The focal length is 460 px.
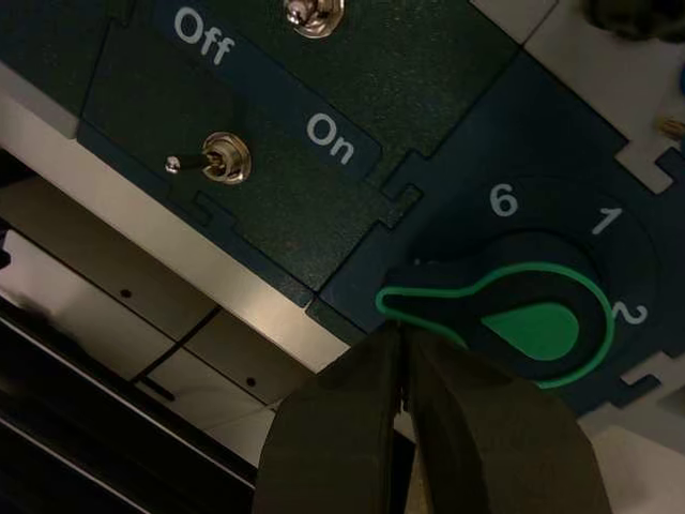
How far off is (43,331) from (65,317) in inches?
4.67

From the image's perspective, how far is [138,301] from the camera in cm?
44.5

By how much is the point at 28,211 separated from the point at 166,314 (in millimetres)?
162

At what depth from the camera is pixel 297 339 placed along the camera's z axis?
0.961 ft

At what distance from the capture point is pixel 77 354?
1.163 ft

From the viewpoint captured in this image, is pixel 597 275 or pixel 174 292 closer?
pixel 597 275

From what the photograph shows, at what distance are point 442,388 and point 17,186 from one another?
508mm

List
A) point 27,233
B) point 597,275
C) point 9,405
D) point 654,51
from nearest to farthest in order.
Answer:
point 654,51 → point 597,275 → point 9,405 → point 27,233

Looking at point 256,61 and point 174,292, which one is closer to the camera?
point 256,61

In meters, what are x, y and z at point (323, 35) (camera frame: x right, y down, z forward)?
(-0.005, -0.060, 0.122)

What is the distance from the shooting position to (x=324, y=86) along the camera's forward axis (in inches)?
5.07

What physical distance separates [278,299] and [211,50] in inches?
6.71

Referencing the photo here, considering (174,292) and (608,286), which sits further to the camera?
(174,292)

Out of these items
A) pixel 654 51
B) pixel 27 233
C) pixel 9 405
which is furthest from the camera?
pixel 27 233

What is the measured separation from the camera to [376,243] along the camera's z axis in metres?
0.146

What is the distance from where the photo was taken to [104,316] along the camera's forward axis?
1.469ft

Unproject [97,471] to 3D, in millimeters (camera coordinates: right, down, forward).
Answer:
(-158, 140, 306)

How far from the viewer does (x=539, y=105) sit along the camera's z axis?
0.114 meters

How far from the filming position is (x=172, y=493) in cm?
32.0

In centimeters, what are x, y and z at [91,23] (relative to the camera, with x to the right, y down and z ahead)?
(-7.5, -7.0, 14.1)

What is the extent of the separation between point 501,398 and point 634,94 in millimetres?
83

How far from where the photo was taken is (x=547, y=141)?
0.386 feet

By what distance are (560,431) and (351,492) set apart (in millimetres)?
34
